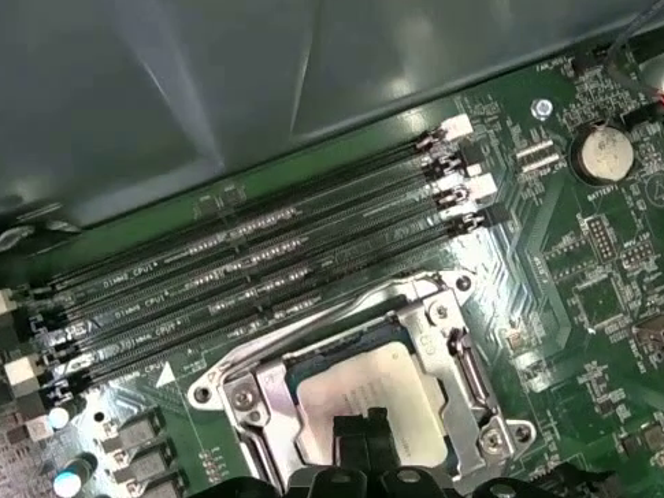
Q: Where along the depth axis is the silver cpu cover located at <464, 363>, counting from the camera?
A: I'd estimate 18.2cm.
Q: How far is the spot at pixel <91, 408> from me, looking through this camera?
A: About 17.3cm from the camera.
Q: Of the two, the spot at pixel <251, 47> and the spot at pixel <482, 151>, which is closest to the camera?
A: The spot at pixel <251, 47>, by the look of it.
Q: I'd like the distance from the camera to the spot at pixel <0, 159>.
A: It's roughly 10.0cm from the lens.
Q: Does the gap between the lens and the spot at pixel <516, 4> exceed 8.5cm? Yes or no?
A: Yes.
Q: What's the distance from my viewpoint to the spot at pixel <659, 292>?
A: Looks like 19.9cm.
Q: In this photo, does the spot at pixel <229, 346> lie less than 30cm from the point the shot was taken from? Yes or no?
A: Yes.
